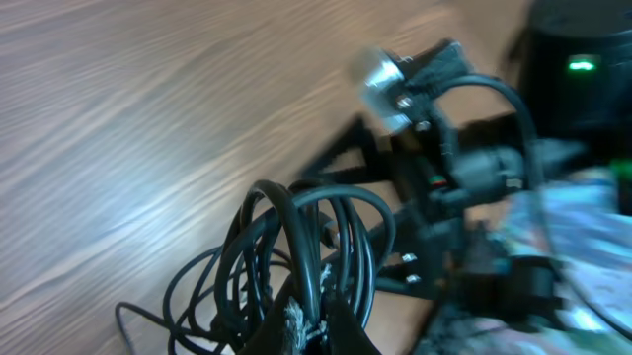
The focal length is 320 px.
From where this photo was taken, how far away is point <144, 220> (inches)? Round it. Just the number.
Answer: 13
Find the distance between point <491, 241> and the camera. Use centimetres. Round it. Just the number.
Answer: 57
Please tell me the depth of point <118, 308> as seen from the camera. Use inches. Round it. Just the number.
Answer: 12
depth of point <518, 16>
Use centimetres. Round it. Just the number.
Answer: 71
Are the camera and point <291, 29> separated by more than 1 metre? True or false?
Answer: False.
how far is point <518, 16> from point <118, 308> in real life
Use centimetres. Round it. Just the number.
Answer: 91
